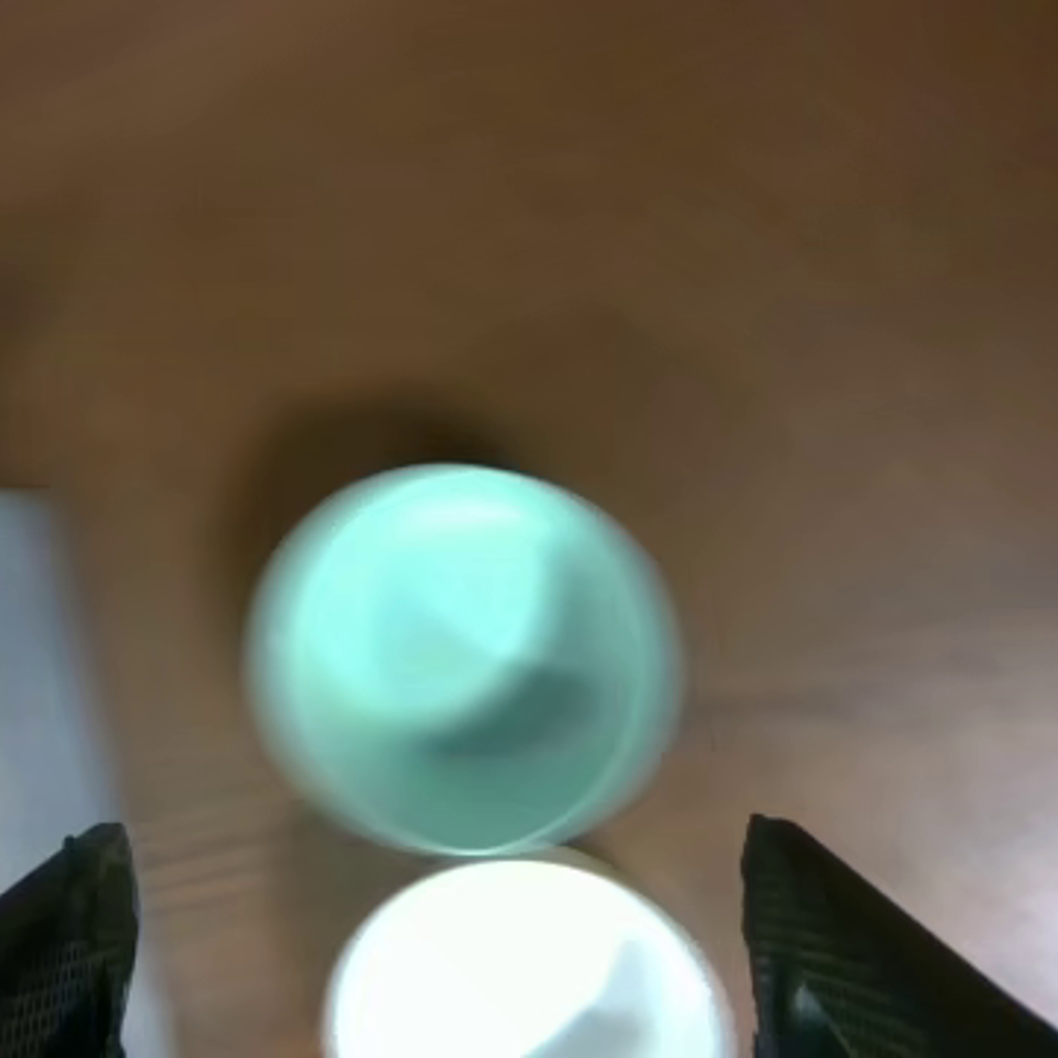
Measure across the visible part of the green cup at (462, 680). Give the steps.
Physical span ≈ 12.7 cm
Edges: (462, 465), (462, 853)
Span in pixels = 853 - 465 = 388 px
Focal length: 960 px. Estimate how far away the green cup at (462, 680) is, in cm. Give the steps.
Depth = focal length * physical span / span in pixels = 960 * 12.7 / 388 = 31.4 cm
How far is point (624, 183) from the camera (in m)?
0.320
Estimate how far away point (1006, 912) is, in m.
0.316
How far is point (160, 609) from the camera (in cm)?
35.4
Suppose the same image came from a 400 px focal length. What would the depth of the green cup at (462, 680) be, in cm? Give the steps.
Depth = focal length * physical span / span in pixels = 400 * 12.7 / 388 = 13.1 cm
